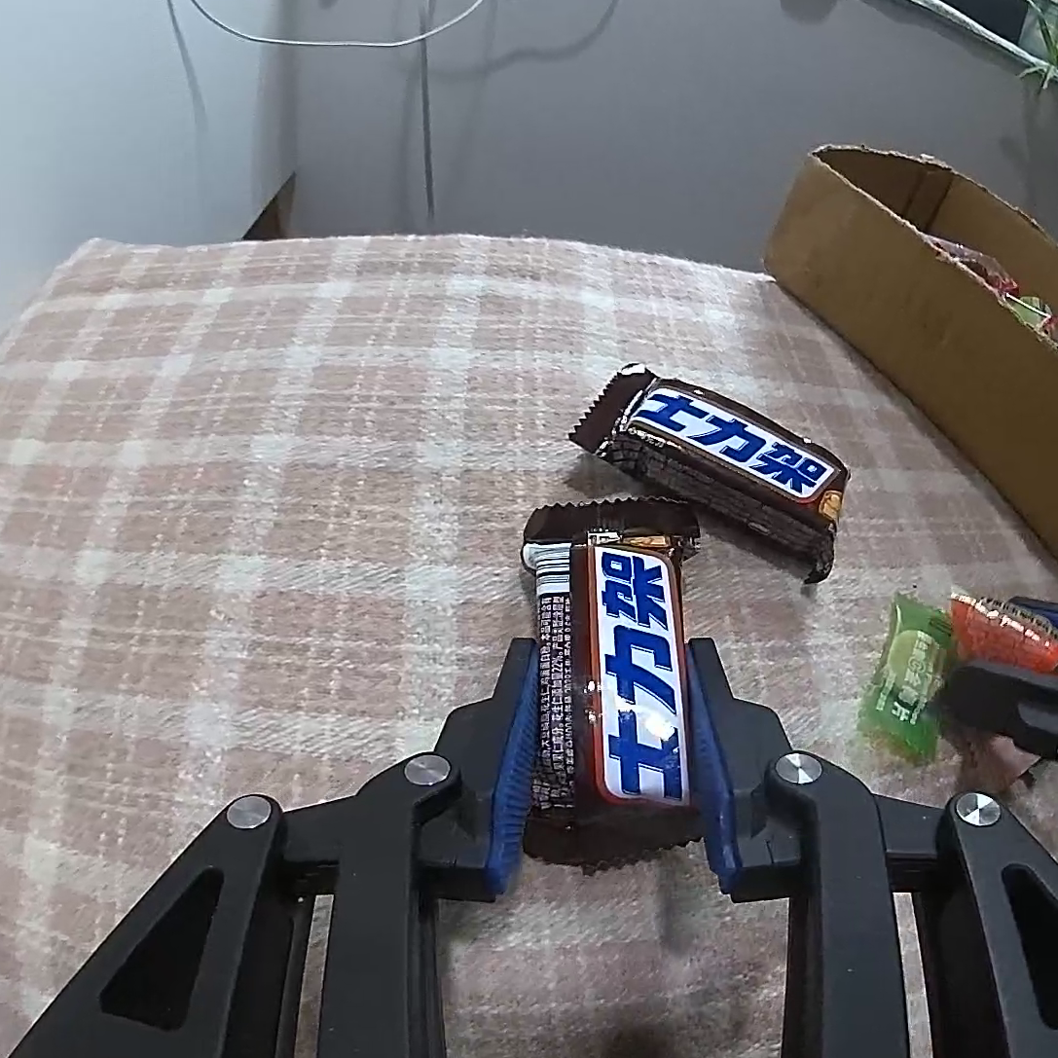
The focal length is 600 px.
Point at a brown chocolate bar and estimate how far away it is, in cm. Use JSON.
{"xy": [680, 437], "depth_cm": 14.8}
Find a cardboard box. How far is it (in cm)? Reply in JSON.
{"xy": [1000, 388], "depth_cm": 17.2}
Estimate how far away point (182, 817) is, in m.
0.085
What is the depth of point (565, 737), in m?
0.097
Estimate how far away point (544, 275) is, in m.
0.210
